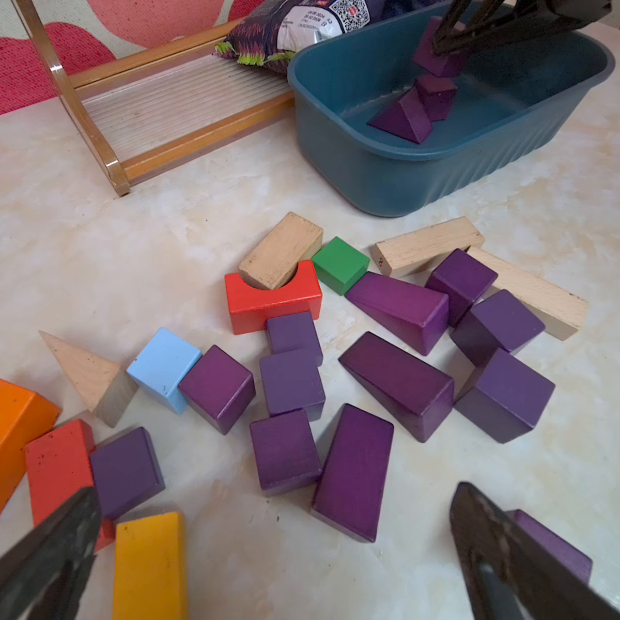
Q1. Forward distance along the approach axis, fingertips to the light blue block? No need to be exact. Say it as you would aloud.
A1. Nine centimetres

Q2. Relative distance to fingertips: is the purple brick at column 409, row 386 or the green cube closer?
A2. The purple brick

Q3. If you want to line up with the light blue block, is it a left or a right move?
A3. Left

